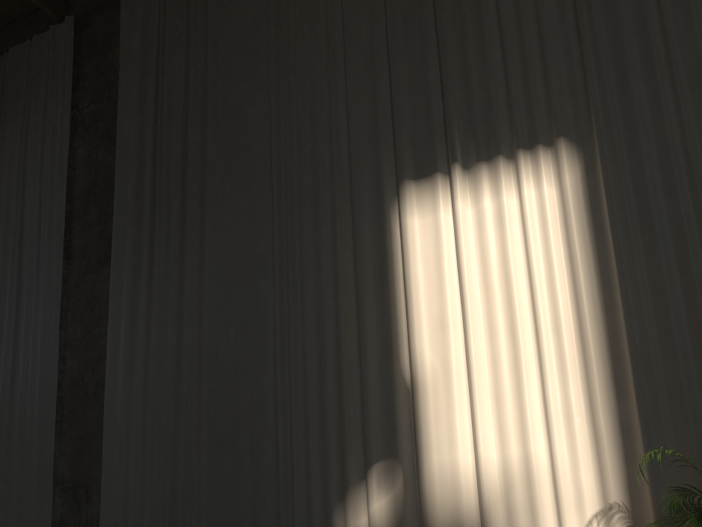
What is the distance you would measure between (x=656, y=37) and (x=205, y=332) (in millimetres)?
5505

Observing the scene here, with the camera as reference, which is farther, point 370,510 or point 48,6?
point 48,6

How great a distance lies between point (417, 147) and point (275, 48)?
2508 millimetres

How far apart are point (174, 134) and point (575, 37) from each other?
5031 mm

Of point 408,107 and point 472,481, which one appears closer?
point 472,481

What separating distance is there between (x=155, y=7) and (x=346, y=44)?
3388 millimetres

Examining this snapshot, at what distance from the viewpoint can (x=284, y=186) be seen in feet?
25.8

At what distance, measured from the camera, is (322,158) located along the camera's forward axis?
7.66 m

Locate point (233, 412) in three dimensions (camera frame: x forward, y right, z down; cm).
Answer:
(717, -131, 165)

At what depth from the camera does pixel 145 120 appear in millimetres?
9310

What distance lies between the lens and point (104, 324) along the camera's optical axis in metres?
8.74

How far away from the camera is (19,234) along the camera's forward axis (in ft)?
32.1

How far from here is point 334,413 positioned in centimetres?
662

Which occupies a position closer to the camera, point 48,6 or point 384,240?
point 384,240

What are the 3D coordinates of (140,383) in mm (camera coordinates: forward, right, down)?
(7836, -2557, 1439)

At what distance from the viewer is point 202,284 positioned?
794 cm

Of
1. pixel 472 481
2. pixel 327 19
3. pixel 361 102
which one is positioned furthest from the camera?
pixel 327 19

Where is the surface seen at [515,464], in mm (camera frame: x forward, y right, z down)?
(5642, 1467, 1774)

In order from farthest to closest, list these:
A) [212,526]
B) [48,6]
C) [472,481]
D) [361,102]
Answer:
1. [48,6]
2. [361,102]
3. [212,526]
4. [472,481]

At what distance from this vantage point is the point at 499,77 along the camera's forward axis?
23.0 ft

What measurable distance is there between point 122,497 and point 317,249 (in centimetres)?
376

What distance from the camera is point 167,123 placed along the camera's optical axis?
29.6 ft

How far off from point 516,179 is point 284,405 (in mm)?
3299
